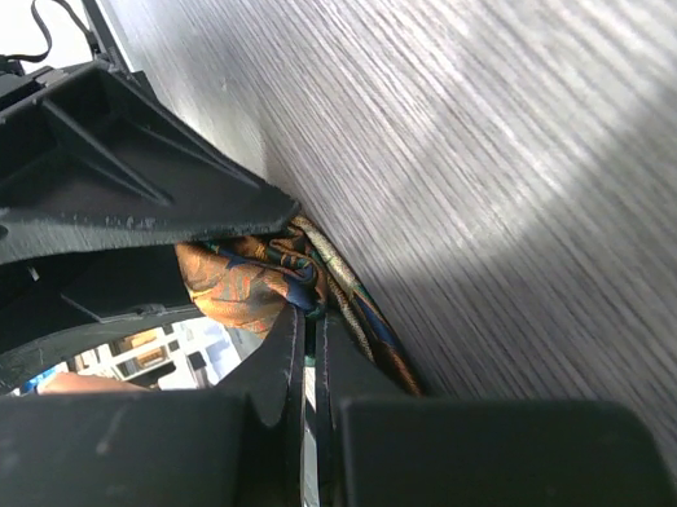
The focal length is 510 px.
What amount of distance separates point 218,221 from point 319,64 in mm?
54

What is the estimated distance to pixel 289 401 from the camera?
0.259 feet

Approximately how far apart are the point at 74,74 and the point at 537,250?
145 mm

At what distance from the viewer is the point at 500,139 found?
0.233 ft

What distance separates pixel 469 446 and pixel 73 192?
0.465ft

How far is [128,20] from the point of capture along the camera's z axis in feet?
1.036

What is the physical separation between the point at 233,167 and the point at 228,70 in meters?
0.041

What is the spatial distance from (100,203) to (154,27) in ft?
0.501

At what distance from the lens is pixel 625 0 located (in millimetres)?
50

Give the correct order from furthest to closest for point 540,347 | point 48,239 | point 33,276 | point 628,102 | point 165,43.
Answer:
point 165,43 > point 33,276 > point 48,239 > point 540,347 > point 628,102

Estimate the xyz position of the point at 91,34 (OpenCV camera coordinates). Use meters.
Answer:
(-0.221, -0.196, 0.443)

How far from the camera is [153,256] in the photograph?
0.586ft

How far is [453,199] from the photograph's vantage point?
8.5 cm

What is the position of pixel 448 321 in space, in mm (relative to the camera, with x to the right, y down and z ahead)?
(22, 13, 101)

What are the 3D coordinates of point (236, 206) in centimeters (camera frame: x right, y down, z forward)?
(-3.0, -1.4, 14.6)

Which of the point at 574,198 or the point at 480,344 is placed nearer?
the point at 574,198

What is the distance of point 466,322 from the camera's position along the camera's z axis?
0.095 metres

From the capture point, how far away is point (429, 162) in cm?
8.8

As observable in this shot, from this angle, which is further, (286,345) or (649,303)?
(286,345)

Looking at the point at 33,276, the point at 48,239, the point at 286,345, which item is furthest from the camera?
the point at 33,276

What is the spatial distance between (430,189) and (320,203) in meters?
0.053

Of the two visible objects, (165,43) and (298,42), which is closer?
(298,42)

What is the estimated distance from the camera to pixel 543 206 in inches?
2.70
